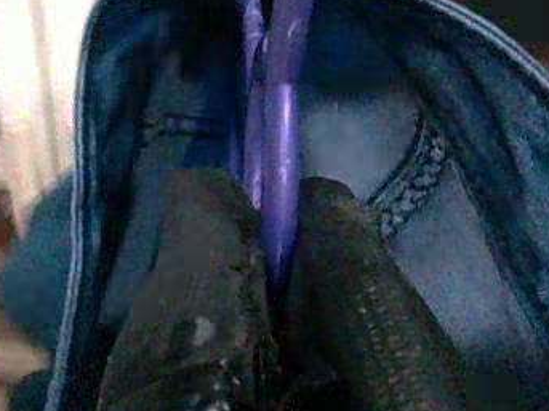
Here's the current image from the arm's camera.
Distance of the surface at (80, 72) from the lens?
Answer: 12.5 centimetres
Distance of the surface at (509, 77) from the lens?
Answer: 11.8 centimetres
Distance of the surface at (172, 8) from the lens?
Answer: 12.7 centimetres
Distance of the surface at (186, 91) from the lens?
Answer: 14.5 centimetres
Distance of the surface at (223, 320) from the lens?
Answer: 6.3 centimetres
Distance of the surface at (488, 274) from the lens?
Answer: 14.3 centimetres
